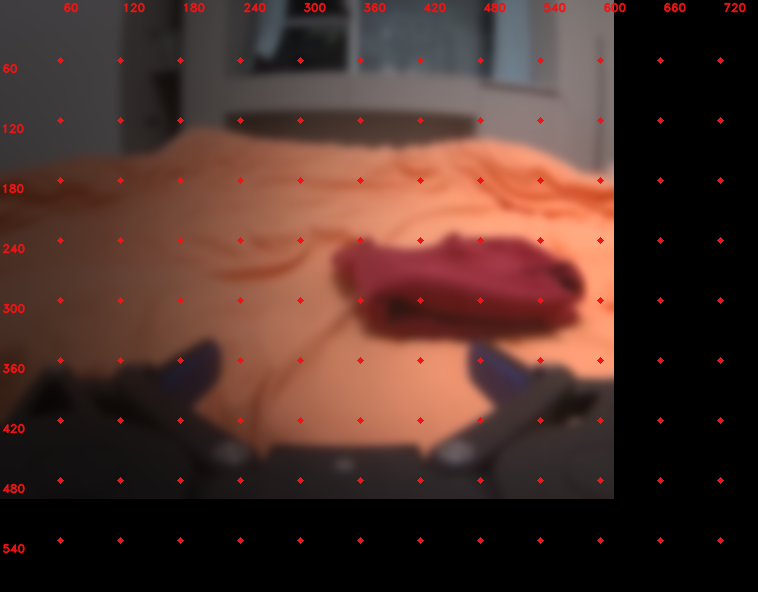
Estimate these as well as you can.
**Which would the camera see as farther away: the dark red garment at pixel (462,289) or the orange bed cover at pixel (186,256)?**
orange bed cover

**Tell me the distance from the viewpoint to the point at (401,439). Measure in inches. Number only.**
6.7

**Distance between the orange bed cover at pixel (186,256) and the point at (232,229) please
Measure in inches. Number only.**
5.1

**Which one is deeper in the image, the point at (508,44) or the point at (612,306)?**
point at (508,44)

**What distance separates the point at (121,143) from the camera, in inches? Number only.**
76.7

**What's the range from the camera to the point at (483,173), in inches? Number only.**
37.5

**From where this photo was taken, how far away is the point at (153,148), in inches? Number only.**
87.5

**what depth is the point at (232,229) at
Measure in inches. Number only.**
26.3

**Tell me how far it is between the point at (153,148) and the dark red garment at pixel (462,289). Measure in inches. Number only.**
92.0

